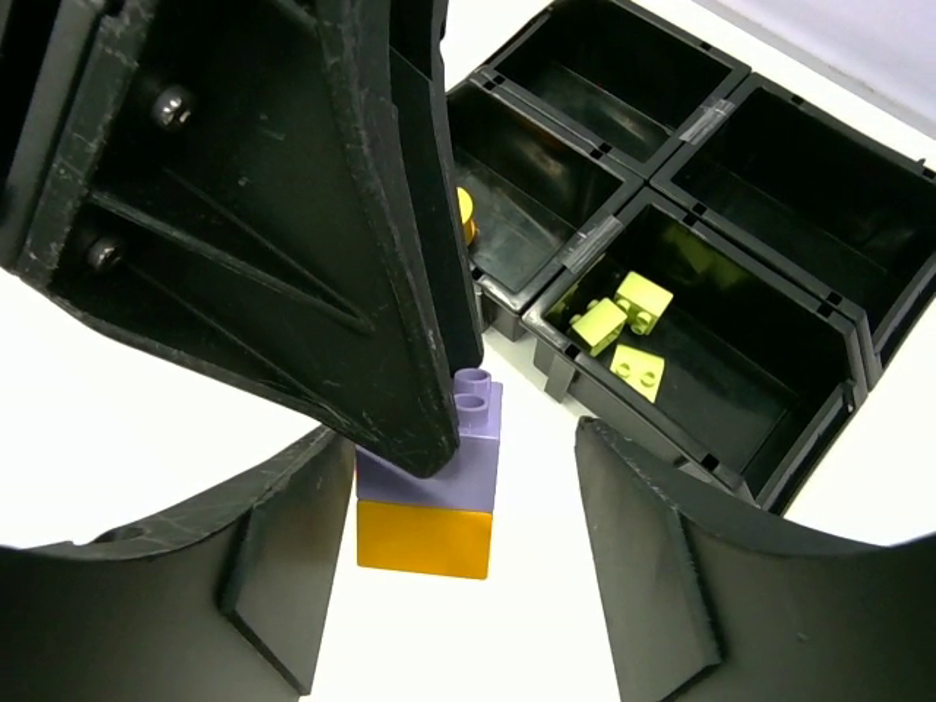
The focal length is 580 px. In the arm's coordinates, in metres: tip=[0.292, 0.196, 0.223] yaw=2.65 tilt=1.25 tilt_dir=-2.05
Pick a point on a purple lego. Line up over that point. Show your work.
Purple lego: at (465, 483)
Spot straight below the gripper: (463, 429)
Error right in the picture: about 0.002 m
Error up in the picture: about -0.016 m
Picture right, in the arm's axes = (cos(yaw), sin(yaw)) = (cos(2.65), sin(2.65)) = (-0.882, 0.472)
Picture up, in the arm's axes = (-sin(yaw), cos(yaw)) = (-0.472, -0.882)
Move = error right * picture right + error up * picture up = 0.002 * (-0.882, 0.472) + (-0.016) * (-0.472, -0.882) = (0.006, 0.015) m
New position = tip + move = (0.292, 0.196) + (0.006, 0.015) = (0.298, 0.211) m
Distance to move = sqrt(0.006^2 + 0.015^2) = 0.016 m
Lined up before the move (within 0.02 m)? 0.016 < 0.02, so yes
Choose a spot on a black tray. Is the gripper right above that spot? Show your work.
Black tray: at (762, 386)
Spot straight below the gripper: (463, 429)
Error right in the picture: about 0.186 m
Error up in the picture: about 0.083 m
Picture right, in the arm's axes = (cos(yaw), sin(yaw)) = (cos(2.65), sin(2.65)) = (-0.882, 0.472)
Picture up, in the arm's axes = (-sin(yaw), cos(yaw)) = (-0.472, -0.882)
Move = error right * picture right + error up * picture up = 0.186 * (-0.882, 0.472) + 0.083 * (-0.472, -0.882) = (-0.203, 0.015) m
New position = tip + move = (0.292, 0.196) + (-0.203, 0.015) = (0.089, 0.211) m
Distance to move = sqrt((-0.203)^2 + 0.015^2) = 0.204 m
Lined up (within 0.02 m)? 0.204 >= 0.02, so no
